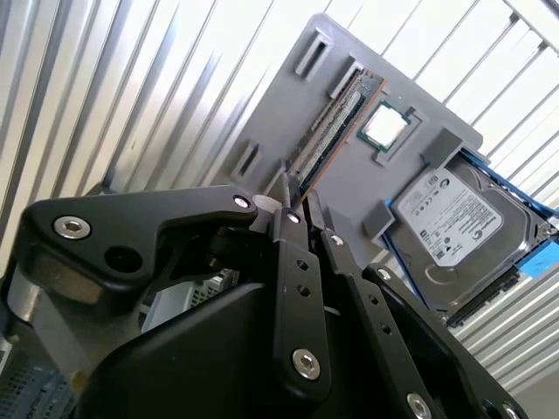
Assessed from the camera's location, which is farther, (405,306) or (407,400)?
(405,306)

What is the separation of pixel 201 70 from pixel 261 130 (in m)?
0.075

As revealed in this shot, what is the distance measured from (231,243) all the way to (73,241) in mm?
46

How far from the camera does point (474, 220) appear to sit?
0.262 m

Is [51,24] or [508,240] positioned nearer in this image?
[508,240]

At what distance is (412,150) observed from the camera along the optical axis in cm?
33.9

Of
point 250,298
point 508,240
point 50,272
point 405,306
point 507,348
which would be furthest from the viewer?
point 507,348

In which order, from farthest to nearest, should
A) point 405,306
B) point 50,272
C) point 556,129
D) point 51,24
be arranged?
point 556,129 → point 51,24 → point 405,306 → point 50,272

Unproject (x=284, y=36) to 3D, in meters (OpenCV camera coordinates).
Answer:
(0.005, -0.147, 0.292)

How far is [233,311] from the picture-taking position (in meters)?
0.076

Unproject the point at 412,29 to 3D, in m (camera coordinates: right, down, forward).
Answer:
(0.114, -0.153, 0.292)

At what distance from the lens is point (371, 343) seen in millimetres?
75

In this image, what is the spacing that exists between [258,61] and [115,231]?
0.875 feet

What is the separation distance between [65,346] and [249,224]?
5.8cm

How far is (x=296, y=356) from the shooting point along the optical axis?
0.063m

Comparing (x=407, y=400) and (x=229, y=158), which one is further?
(x=229, y=158)

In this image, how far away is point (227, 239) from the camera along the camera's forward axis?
0.335 feet

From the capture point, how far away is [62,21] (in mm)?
284

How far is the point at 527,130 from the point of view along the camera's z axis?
0.338 meters

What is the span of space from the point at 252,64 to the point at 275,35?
0.100 ft

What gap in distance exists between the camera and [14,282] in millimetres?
67

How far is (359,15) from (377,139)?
0.106 metres

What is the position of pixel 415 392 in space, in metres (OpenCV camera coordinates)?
(0.027, 0.036, 0.067)
